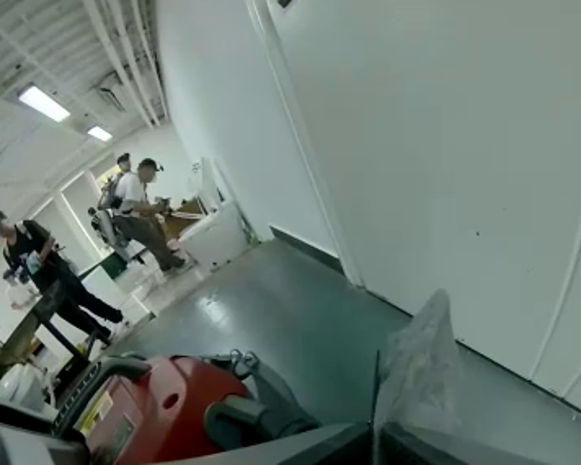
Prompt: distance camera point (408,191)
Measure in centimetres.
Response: Point (408,191) sits about 41.6 cm away.

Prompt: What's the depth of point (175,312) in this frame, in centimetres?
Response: Close to 147.7 cm.

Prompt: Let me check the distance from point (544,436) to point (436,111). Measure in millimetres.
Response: Around 575 mm.

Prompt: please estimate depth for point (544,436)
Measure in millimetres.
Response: Roughly 171 mm from the viewpoint.

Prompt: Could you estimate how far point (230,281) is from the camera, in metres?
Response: Maybe 1.439 m.

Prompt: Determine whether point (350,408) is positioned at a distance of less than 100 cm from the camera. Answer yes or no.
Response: Yes

